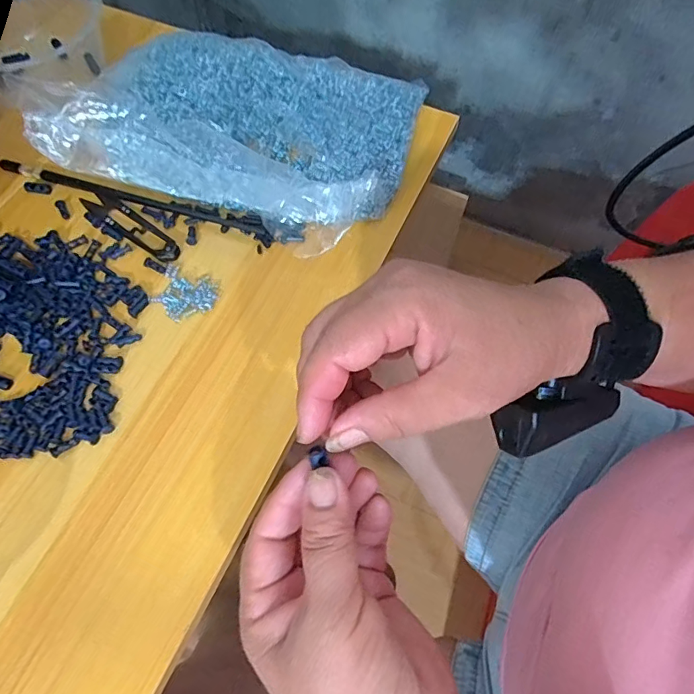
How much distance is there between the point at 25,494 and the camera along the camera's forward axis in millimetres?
282

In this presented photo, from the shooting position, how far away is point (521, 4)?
61.1cm

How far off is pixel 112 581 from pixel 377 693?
0.559ft

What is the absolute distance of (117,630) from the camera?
9.79 inches

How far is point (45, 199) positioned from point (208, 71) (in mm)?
160

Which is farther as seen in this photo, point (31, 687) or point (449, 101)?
point (449, 101)

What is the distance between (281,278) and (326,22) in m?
0.585

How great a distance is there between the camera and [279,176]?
36.9 cm

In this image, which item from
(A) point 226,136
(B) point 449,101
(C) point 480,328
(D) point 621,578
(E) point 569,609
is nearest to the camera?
(C) point 480,328

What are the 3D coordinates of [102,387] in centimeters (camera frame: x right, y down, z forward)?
(-15.5, 2.6, 30.9)

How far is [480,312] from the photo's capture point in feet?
0.598

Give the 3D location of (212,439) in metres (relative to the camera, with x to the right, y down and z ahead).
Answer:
(-0.083, 0.058, 0.300)

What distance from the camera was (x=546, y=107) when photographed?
697mm

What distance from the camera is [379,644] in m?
0.168

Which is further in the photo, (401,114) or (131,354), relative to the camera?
(401,114)

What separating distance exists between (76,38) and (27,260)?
9.74 inches

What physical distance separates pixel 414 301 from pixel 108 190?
0.307 meters

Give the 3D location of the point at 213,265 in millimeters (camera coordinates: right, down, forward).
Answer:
(-97, -59, 355)

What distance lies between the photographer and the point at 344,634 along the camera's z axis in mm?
164

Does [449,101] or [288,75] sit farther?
[449,101]

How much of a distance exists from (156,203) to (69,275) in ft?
0.273

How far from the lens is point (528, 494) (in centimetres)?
34.9

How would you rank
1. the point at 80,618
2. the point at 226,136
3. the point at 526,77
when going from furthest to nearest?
the point at 526,77, the point at 226,136, the point at 80,618
